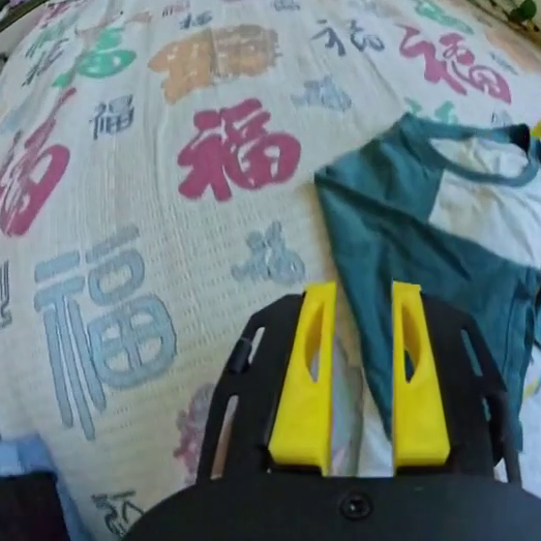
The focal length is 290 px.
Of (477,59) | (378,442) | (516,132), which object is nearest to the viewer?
(378,442)

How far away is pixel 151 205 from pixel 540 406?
41.5 cm

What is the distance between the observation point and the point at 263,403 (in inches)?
2.96

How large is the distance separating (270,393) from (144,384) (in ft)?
0.600

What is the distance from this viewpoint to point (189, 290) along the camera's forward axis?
9.29 inches

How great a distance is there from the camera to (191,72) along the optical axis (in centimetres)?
32.1

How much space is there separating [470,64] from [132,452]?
65.0 cm

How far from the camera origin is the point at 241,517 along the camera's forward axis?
1.81 inches

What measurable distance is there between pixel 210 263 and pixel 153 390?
11.0 centimetres

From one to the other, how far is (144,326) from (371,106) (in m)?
0.315

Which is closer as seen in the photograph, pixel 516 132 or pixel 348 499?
pixel 348 499

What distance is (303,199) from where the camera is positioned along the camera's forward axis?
9.93 inches

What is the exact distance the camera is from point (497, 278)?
20.4cm

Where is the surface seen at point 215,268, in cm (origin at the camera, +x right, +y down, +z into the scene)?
(-4.5, -0.2, 23.9)

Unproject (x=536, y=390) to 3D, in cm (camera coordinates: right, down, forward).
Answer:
(24.0, 11.8, 17.8)

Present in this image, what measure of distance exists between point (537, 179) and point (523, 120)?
0.127m

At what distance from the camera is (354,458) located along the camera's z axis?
0.609ft

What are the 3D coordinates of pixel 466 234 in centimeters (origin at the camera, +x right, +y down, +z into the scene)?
(18.0, -3.6, 22.8)

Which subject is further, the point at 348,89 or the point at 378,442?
the point at 348,89

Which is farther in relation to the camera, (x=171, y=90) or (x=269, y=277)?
(x=171, y=90)

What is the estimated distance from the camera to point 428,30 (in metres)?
0.354

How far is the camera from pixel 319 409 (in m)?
0.070

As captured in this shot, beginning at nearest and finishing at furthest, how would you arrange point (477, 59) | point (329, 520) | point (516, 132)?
point (329, 520), point (516, 132), point (477, 59)
